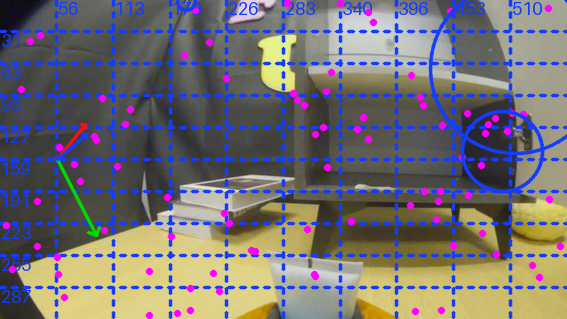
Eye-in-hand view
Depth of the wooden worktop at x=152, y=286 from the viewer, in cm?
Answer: approx. 30.2 cm
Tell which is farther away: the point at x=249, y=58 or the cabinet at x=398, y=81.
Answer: the point at x=249, y=58
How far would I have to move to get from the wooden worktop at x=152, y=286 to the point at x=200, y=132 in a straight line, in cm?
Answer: approx. 83.2 cm
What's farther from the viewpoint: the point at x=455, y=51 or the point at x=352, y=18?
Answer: the point at x=352, y=18
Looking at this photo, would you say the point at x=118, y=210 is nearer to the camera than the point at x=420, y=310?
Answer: nope
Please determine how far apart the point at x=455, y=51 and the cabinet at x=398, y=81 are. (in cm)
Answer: approx. 39.9 cm
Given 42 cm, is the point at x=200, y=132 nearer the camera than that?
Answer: nope
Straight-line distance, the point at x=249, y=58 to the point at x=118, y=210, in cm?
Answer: approx. 92.7 cm
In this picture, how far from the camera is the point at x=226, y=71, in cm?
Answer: approx. 101.7 cm
